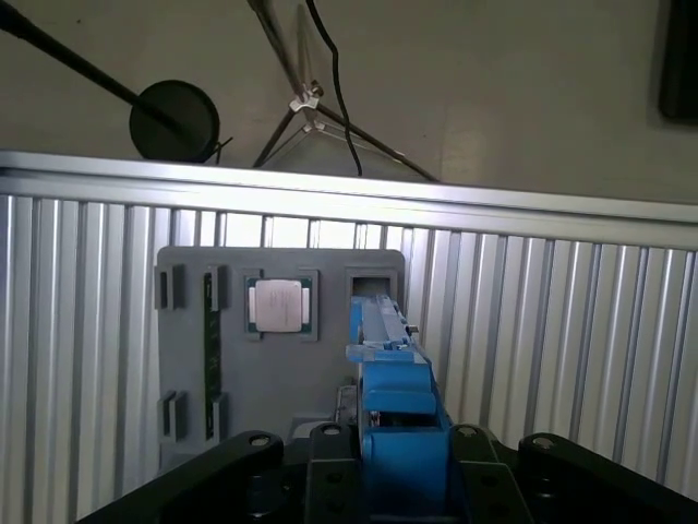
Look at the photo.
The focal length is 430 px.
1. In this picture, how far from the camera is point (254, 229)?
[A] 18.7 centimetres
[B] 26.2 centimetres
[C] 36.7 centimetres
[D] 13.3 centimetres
[C]
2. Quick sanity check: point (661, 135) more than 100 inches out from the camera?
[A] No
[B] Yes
[A]
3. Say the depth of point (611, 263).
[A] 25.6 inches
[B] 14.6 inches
[B]
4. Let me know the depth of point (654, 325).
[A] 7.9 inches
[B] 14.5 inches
[B]
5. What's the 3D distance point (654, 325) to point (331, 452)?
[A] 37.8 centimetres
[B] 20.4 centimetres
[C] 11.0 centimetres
[A]
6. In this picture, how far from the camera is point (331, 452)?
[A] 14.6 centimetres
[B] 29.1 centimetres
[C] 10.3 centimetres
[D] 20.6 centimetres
[C]
